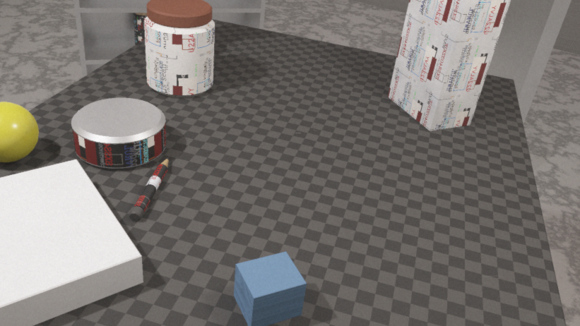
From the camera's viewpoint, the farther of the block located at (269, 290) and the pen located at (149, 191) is the pen.
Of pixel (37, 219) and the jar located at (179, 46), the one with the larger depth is the jar located at (179, 46).
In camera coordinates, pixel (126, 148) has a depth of 47.7cm.
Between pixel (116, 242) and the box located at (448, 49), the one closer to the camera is pixel (116, 242).
